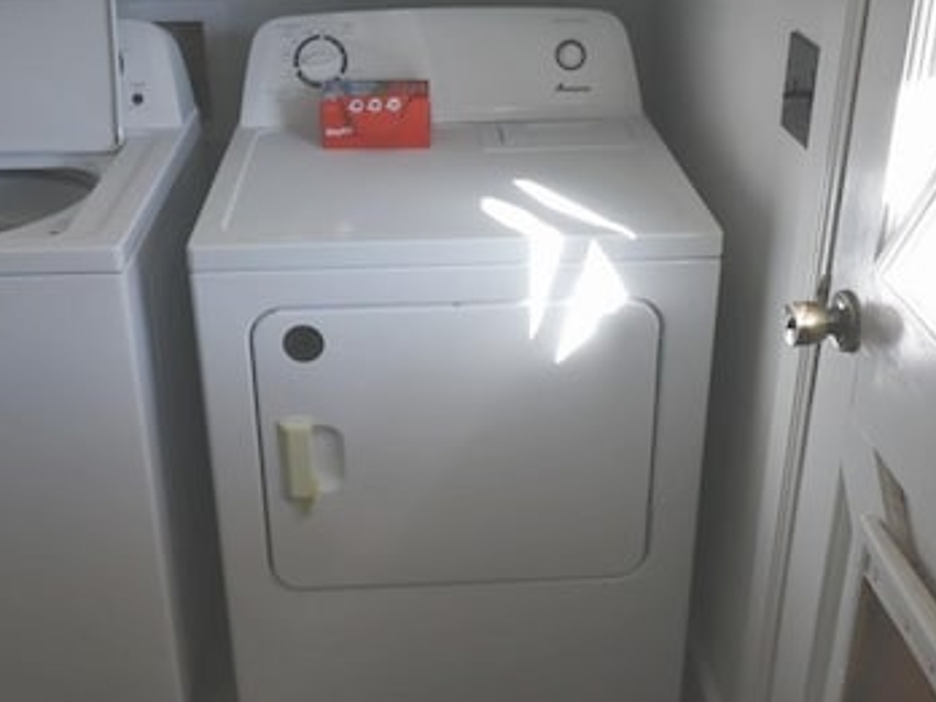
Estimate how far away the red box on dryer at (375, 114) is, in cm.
180.3
